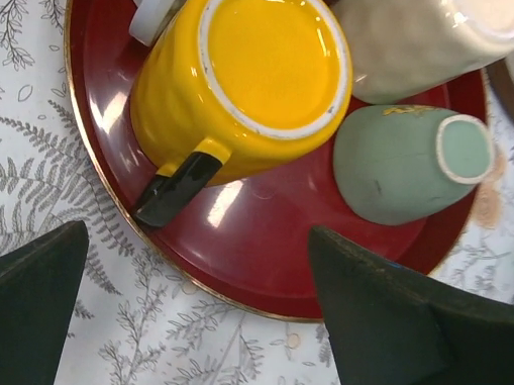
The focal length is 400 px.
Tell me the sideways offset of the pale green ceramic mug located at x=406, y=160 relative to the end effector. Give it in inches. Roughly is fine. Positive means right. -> +5
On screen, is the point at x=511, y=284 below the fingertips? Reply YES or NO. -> YES
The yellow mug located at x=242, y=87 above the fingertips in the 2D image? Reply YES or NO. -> YES
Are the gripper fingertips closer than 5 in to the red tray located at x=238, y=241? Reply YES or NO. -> YES
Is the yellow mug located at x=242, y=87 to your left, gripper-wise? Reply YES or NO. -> NO
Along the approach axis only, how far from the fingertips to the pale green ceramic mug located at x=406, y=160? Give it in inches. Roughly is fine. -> 3
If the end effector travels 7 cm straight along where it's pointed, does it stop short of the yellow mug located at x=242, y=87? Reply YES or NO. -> NO
